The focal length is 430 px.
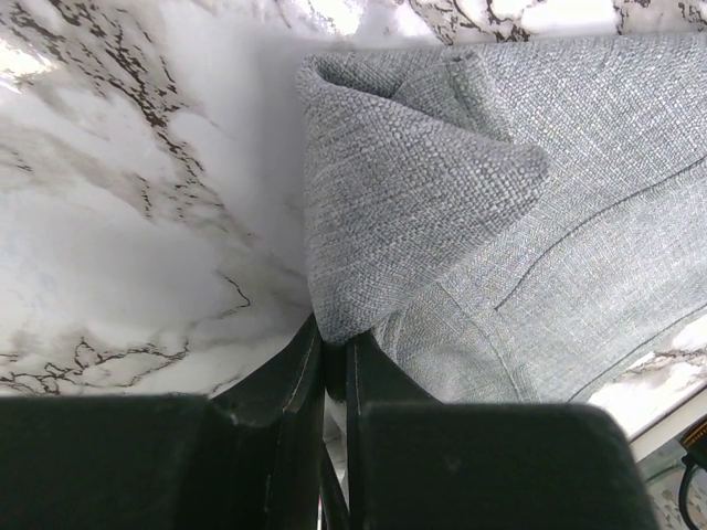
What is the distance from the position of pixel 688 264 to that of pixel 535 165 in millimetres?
193

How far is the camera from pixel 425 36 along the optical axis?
104 mm

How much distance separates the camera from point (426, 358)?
0.617 feet

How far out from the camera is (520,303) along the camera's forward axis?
0.642ft

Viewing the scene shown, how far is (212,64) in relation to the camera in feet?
0.30

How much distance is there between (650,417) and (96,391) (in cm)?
44.9

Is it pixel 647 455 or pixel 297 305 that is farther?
pixel 647 455

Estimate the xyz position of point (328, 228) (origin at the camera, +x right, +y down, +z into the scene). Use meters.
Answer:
(-0.007, -0.011, 0.114)

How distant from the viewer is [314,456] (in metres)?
0.10

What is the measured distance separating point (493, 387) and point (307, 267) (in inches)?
5.75

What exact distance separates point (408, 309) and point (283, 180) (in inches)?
2.86

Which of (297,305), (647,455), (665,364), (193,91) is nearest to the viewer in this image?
(193,91)

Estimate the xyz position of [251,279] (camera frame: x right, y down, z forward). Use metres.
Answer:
(-0.032, 0.003, 0.131)

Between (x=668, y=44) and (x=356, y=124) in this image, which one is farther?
(x=668, y=44)

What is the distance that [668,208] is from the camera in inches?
7.47

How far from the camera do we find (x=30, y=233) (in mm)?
99

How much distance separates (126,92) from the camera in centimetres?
8.9

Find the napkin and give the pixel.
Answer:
(519, 221)
